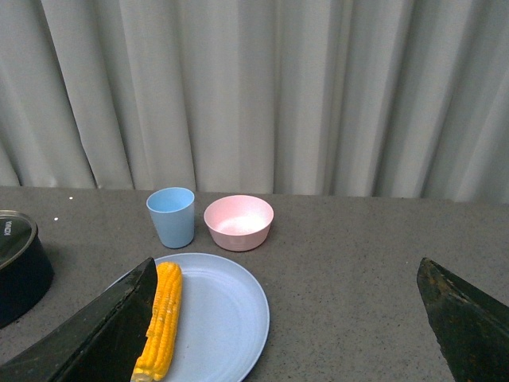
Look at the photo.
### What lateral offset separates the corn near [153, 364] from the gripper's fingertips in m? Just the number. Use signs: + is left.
0.112

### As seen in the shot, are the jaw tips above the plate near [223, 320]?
yes

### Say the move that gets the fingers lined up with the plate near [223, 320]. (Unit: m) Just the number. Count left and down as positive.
[0.049, 0.275]

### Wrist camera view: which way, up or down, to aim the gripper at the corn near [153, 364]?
down

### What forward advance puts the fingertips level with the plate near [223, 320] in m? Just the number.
0.196

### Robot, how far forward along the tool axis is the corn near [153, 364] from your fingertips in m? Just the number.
0.114

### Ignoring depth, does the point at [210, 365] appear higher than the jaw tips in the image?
no

